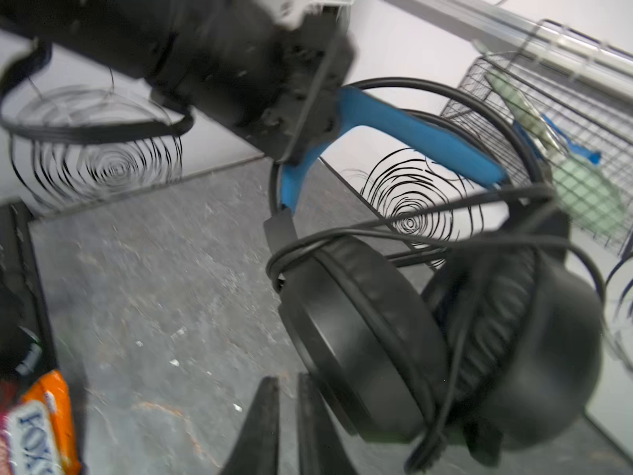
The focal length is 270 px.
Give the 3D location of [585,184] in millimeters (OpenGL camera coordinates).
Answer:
(299, 56, -337)

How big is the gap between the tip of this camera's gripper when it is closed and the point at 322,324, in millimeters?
33

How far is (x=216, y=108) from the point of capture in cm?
12.7

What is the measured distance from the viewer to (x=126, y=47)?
8.5 centimetres

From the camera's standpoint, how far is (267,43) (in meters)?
0.12

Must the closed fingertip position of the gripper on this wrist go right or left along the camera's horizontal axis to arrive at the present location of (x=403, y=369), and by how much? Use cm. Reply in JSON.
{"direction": "right", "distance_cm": 4.6}

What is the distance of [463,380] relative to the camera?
118 mm

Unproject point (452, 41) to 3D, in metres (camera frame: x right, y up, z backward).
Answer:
(0.254, 0.349, -0.537)

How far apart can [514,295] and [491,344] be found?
0.87 inches

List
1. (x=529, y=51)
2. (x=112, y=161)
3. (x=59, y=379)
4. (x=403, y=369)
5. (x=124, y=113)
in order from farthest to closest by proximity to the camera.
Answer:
(x=112, y=161)
(x=124, y=113)
(x=529, y=51)
(x=59, y=379)
(x=403, y=369)

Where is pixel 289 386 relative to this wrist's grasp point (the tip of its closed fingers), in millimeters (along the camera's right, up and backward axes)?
(-35, -174, -330)

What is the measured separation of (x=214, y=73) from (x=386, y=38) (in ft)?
2.15

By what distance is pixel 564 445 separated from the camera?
509 mm

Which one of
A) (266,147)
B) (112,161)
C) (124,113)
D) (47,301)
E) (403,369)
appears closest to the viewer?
(403,369)

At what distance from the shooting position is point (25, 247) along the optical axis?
0.42 meters

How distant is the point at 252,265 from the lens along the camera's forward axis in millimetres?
536

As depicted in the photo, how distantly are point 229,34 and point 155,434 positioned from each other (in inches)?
17.36

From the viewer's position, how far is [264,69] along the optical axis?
125mm

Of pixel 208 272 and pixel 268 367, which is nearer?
pixel 268 367

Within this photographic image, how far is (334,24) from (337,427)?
1.519ft

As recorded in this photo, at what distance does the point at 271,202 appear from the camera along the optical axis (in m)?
0.18

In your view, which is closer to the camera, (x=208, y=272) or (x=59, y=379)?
(x=59, y=379)

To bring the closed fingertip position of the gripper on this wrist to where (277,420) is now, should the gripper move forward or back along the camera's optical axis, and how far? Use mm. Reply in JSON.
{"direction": "back", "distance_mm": 19}

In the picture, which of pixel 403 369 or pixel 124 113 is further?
pixel 124 113

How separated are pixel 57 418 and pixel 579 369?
1.573ft

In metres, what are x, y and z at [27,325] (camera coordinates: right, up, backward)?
(-0.433, -0.124, -0.349)

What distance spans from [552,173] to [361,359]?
1.214ft
